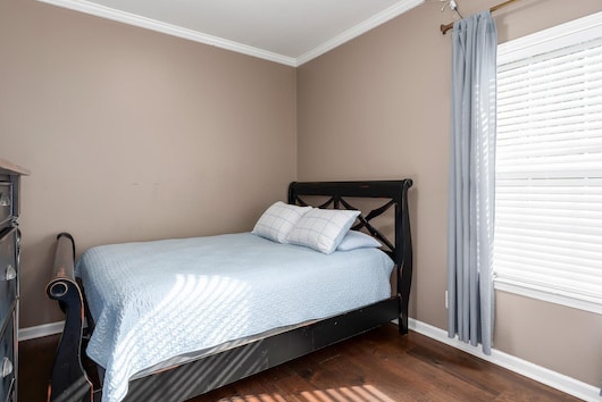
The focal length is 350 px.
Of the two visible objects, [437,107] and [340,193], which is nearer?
[437,107]

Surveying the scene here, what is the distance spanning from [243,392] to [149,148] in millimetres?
2240

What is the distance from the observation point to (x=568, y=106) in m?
2.04

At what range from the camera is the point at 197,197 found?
3.49 meters

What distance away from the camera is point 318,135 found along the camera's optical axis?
3.85 meters

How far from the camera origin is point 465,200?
2357 millimetres

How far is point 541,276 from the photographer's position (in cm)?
219

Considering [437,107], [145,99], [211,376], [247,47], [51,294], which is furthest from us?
[247,47]

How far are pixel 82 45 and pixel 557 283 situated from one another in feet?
12.7

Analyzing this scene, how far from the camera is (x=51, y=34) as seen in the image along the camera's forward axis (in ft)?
8.79

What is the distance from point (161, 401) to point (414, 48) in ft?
9.63

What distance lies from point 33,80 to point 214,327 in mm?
2462

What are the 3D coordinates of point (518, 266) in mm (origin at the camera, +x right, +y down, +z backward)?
(1385, 413, -2284)

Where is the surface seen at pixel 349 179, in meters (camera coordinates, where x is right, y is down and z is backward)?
(0.47, -0.21, -3.46)

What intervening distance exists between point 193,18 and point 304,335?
285 centimetres

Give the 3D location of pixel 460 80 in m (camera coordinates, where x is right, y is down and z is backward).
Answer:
(1.09, -0.83, -2.39)

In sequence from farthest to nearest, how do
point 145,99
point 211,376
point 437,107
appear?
1. point 145,99
2. point 437,107
3. point 211,376

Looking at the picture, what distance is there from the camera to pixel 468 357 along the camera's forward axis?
2453 millimetres

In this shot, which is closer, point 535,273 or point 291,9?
point 535,273

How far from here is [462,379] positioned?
2.18 metres

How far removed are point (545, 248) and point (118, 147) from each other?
3303 millimetres

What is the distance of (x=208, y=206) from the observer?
11.7ft

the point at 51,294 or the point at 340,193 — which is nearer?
the point at 51,294
